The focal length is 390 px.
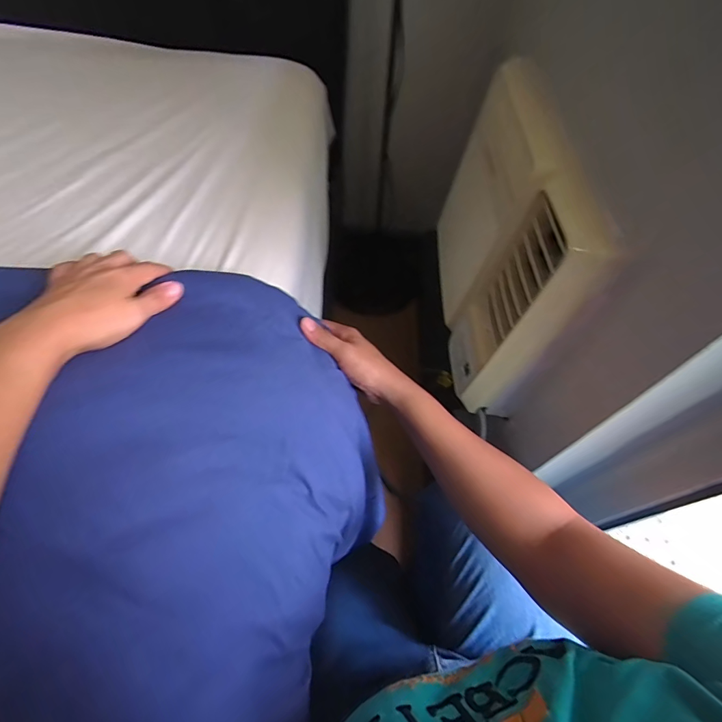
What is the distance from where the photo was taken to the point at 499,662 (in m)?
0.285

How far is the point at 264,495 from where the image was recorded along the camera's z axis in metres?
0.307

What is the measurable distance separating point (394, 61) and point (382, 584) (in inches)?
37.24

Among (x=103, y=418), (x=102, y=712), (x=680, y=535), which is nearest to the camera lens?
(x=102, y=712)

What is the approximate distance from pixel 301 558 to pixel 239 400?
0.135 m

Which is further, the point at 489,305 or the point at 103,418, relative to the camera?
the point at 489,305

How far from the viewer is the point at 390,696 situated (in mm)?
269

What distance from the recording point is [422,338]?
1028 millimetres

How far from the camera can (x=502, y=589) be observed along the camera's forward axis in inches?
18.36

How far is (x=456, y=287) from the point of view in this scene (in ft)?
2.202

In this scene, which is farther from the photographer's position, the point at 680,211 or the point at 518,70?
the point at 518,70

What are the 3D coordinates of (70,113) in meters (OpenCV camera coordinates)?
(-0.427, -0.364, 0.576)

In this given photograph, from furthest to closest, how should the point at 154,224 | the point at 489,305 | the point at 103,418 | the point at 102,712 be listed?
the point at 489,305 → the point at 154,224 → the point at 103,418 → the point at 102,712

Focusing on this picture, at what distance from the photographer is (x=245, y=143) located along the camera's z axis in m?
0.545

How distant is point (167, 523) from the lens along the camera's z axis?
27.6 centimetres

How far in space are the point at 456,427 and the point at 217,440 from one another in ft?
0.753

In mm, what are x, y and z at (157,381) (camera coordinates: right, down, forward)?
(-162, 16, 311)

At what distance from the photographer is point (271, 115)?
1.927 feet

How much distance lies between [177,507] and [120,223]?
1.126 ft

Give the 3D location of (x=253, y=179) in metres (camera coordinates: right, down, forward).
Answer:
(-0.143, -0.243, 0.525)

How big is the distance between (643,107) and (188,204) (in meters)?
0.453

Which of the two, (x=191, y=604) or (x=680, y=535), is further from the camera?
(x=680, y=535)

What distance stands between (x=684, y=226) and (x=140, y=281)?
0.436m
